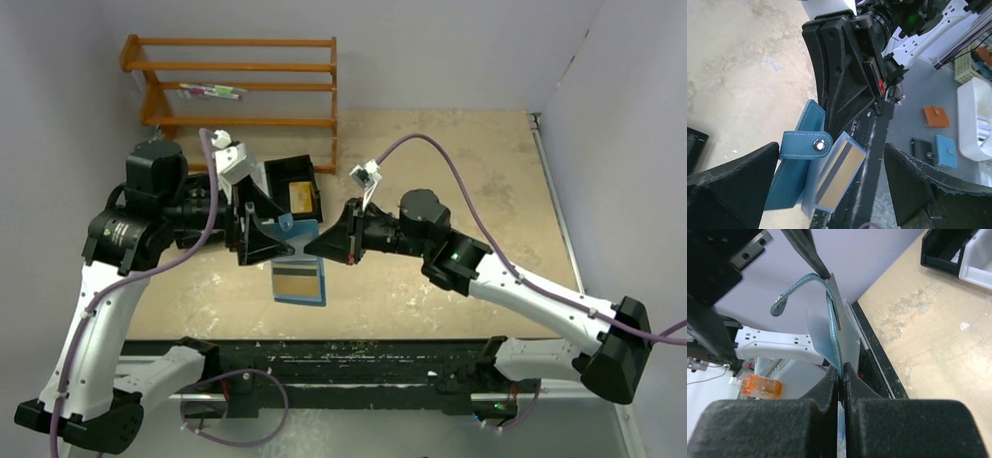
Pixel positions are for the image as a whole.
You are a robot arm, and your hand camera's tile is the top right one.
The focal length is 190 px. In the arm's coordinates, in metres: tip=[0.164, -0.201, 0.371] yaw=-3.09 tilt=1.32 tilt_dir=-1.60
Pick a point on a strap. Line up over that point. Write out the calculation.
Strap: at (802, 145)
Spot straight below the gripper: (831, 147)
Gap right in the image: about -0.023 m
Gap up in the image: about 0.000 m
Image right, in the arm's axes = (cos(yaw), sin(yaw)) = (cos(-3.09), sin(-3.09)) = (-0.999, -0.052)
Image up, in the arm's axes = (-sin(yaw), cos(yaw)) = (0.052, -0.999)
Move = gap right * image right + gap up * image up = -0.023 * (-0.999, -0.052) + 0.000 * (0.052, -0.999) = (0.023, 0.001) m
Target = tip + move = (0.164, -0.201) + (0.023, 0.001) = (0.187, -0.200) m
Length of the move = sqrt(0.023^2 + 0.001^2) = 0.023 m
Lined up already (within 0.02 m)? 0.023 >= 0.02, so no
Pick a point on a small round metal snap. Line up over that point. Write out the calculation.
Small round metal snap: at (817, 144)
Spot straight below the gripper: (831, 147)
Gap right in the image: about -0.012 m
Gap up in the image: about 0.000 m
Image right, in the arm's axes = (cos(yaw), sin(yaw)) = (cos(-3.09), sin(-3.09)) = (-0.999, -0.052)
Image up, in the arm's axes = (-sin(yaw), cos(yaw)) = (0.052, -0.999)
Move = gap right * image right + gap up * image up = -0.012 * (-0.999, -0.052) + 0.000 * (0.052, -0.999) = (0.012, 0.001) m
Target = tip + move = (0.164, -0.201) + (0.012, 0.001) = (0.176, -0.200) m
Length of the move = sqrt(0.012^2 + 0.001^2) = 0.012 m
Lined up already (within 0.02 m)? 0.012 < 0.02, so yes
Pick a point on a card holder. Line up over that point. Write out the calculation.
Card holder: at (789, 186)
Spot straight below the gripper: (831, 147)
Gap right in the image: about -0.026 m
Gap up in the image: about -0.025 m
Image right, in the arm's axes = (cos(yaw), sin(yaw)) = (cos(-3.09), sin(-3.09)) = (-0.999, -0.052)
Image up, in the arm's axes = (-sin(yaw), cos(yaw)) = (0.052, -0.999)
Move = gap right * image right + gap up * image up = -0.026 * (-0.999, -0.052) + (-0.025) * (0.052, -0.999) = (0.025, 0.026) m
Target = tip + move = (0.164, -0.201) + (0.025, 0.026) = (0.189, -0.175) m
Length of the move = sqrt(0.025^2 + 0.026^2) = 0.036 m
Lined up already (within 0.02 m)? 0.036 >= 0.02, so no
